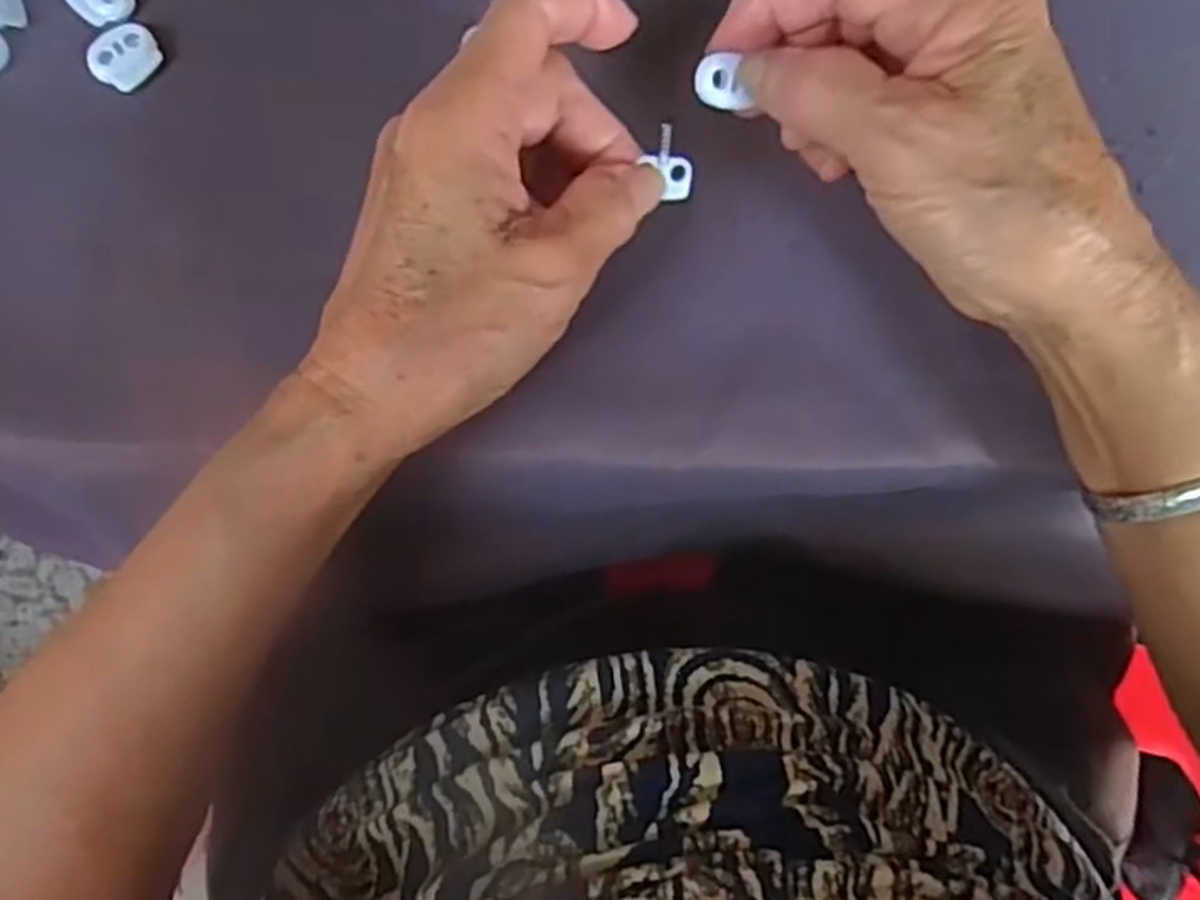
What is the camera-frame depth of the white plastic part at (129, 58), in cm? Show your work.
Edge pixels: (99, 82), (150, 30)
Real span across the line of sight ≈ 2.4 cm
Span in pixels = sqrt((150 - 99)^2 + (82 - 30)^2) = 73 px
Focal length ≈ 940 px
Depth = focal length * real span / span in pixels = 940 * 2.4 / 73 = 30.9 cm
